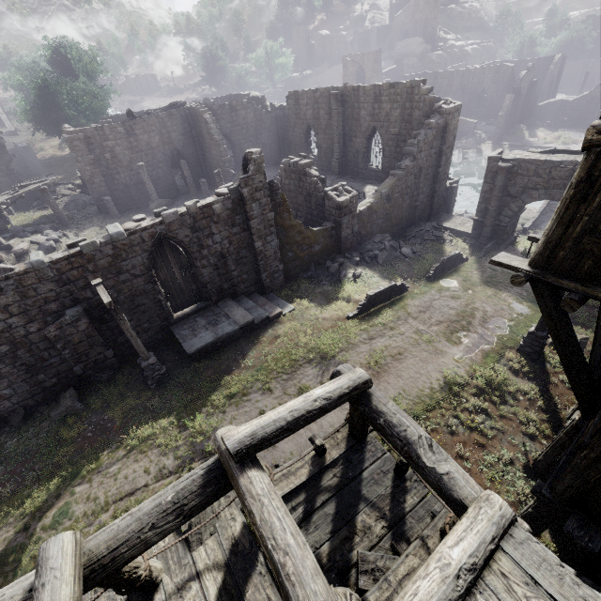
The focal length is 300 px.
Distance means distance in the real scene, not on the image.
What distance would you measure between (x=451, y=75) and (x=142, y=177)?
54924 millimetres

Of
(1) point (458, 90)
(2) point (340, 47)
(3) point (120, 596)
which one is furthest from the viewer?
(2) point (340, 47)

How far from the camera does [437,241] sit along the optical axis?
20.9 m

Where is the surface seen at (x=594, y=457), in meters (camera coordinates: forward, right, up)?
(4.59, 4.50, -2.40)

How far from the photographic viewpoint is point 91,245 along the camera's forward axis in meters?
10.5

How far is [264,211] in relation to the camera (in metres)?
14.0

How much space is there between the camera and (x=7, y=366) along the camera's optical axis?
34.7 feet

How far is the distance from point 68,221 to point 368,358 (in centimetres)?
2522

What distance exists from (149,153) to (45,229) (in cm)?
1091

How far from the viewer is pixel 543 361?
1155 centimetres

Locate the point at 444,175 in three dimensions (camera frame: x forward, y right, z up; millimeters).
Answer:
(21828, 10471, 9106)

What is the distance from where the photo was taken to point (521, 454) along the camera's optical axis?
8.77 meters

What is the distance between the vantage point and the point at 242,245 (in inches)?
566

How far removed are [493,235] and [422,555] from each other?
64.8 feet

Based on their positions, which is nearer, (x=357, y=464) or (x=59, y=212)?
(x=357, y=464)

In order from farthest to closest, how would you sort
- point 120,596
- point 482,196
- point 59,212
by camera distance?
point 59,212 → point 482,196 → point 120,596

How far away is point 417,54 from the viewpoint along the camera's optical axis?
72.8 m

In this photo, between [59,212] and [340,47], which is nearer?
[59,212]

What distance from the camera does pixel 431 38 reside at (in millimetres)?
75500

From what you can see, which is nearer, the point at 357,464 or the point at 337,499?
the point at 337,499

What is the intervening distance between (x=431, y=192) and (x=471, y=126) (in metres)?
32.5

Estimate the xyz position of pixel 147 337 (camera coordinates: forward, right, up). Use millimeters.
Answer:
(13438, -6824, -1659)

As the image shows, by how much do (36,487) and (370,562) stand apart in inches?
403
